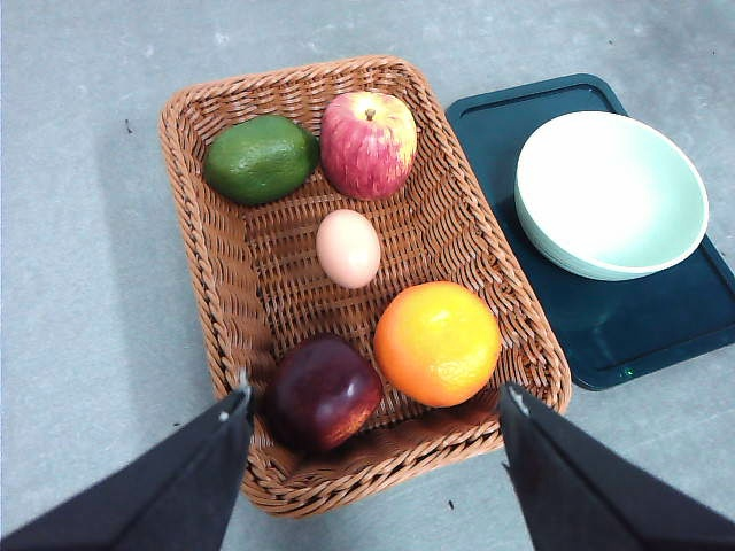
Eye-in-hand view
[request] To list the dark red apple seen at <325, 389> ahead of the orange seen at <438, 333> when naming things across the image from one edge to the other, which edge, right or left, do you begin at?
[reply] left
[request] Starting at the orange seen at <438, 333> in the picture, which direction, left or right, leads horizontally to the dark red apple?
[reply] left
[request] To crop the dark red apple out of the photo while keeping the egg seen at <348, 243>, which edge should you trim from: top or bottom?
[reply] bottom
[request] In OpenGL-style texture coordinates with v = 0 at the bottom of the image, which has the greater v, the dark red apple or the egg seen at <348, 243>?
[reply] the egg
